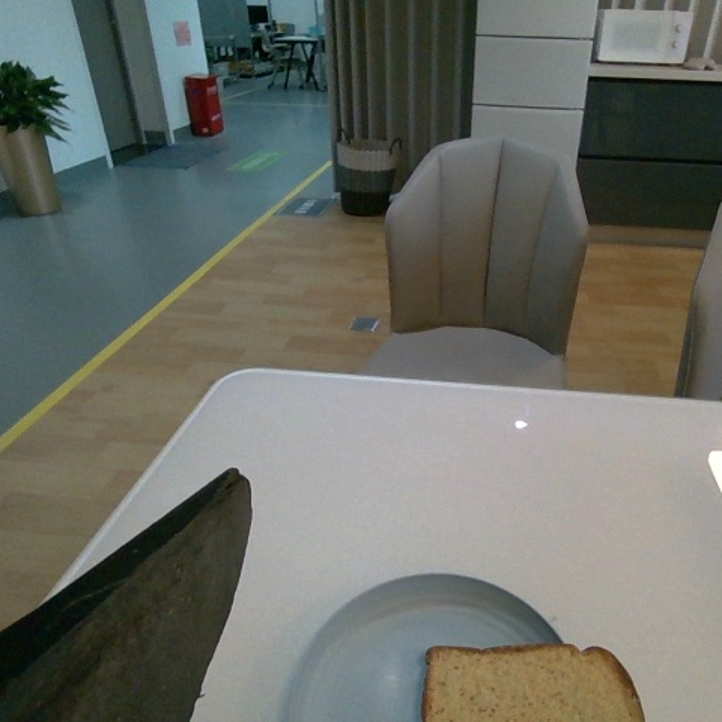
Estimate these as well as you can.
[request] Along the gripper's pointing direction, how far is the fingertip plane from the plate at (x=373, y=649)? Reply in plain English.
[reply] The plate at (x=373, y=649) lies ahead of the gripper tips, along the gripper axis, by 8.0 in.
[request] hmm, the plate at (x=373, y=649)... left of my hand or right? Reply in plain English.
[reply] With respect to the fingers, the plate at (x=373, y=649) is located on the left.
